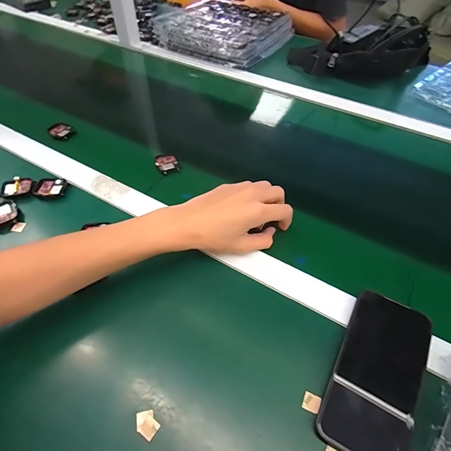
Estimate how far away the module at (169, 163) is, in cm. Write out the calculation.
Opposite edges: (154, 165), (180, 165)
Real span ≈ 4.2 cm
Span in the image = 180 − 154 = 26 px
Focal length ≈ 310 px
Depth = focal length × real span ÷ span in the image = 310 × 4.2 ÷ 26 = 50.1 cm
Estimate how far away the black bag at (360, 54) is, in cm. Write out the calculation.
Opposite edges: (306, 73), (429, 31)
Real span ≈ 30.4 cm
Span in the image = √((429 − 306)² + (73 − 31)²) = 130 px
Depth = focal length × real span ÷ span in the image = 310 × 30.4 ÷ 130 = 72.5 cm
